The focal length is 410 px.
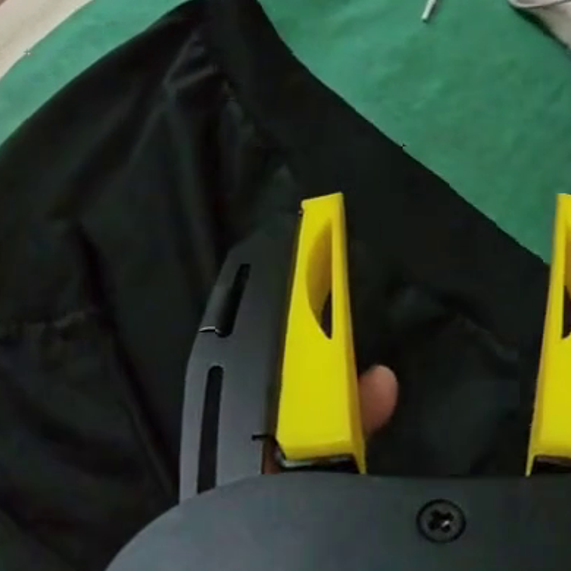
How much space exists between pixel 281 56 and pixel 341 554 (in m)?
0.308

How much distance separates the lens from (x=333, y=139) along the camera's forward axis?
0.858 feet

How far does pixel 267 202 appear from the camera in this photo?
25.2cm

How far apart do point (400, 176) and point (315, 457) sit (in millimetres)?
217

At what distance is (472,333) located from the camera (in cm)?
22.0

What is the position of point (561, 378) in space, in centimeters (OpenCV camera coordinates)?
(4.8, 1.9, 6.3)

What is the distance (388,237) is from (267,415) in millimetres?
183

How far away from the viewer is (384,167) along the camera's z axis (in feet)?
0.833

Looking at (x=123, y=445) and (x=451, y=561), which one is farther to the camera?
(x=123, y=445)

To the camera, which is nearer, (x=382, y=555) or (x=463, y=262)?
(x=382, y=555)

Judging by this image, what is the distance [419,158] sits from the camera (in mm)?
256

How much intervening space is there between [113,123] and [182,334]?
0.481 ft

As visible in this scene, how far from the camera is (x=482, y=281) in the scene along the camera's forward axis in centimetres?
22.8

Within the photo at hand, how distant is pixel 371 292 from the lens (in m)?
0.231

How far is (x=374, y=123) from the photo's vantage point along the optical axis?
0.870 feet

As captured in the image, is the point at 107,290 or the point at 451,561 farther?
the point at 107,290

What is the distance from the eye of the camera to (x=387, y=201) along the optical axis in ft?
0.813

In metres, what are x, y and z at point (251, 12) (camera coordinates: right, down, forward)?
(-0.044, -0.210, 0.292)

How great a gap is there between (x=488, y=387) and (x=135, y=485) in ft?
0.648

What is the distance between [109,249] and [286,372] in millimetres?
192

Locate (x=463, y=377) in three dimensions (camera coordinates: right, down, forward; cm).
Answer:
(9.4, 5.4, 21.4)
